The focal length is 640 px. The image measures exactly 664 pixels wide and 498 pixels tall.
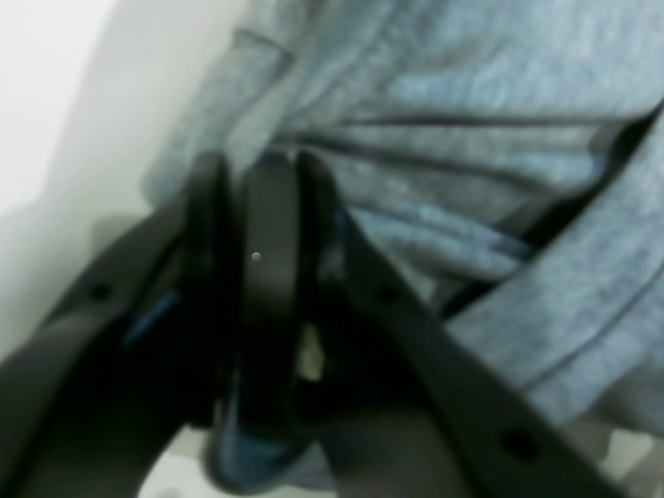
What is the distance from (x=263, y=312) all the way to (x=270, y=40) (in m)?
0.06

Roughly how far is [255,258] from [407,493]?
37 millimetres

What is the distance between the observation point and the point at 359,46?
12.3 cm

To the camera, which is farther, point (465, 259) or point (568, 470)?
point (465, 259)

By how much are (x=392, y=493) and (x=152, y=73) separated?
0.09 m

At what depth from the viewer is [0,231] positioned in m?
0.12

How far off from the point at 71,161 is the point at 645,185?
0.12 m

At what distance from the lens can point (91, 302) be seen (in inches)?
3.23

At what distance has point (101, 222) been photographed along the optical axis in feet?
0.43

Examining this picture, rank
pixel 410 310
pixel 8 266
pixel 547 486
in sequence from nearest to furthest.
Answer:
pixel 547 486
pixel 410 310
pixel 8 266

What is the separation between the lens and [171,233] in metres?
0.10

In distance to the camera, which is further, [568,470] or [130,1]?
[130,1]

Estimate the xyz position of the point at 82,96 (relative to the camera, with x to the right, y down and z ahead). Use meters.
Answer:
(-0.050, -0.031, 0.124)

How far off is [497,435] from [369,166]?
75mm

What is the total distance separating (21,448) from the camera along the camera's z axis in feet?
0.19

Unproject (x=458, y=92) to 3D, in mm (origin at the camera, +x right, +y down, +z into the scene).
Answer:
(25, -31, 130)

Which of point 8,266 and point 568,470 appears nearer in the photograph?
point 568,470

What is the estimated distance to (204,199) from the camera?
0.10 meters

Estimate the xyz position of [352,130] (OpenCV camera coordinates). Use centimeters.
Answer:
(0.4, -2.4, 12.8)

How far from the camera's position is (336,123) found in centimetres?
12.7

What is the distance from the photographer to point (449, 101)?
12.9cm

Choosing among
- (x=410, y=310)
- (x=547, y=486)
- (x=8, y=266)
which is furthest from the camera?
(x=8, y=266)

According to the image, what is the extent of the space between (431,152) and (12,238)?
8.6cm
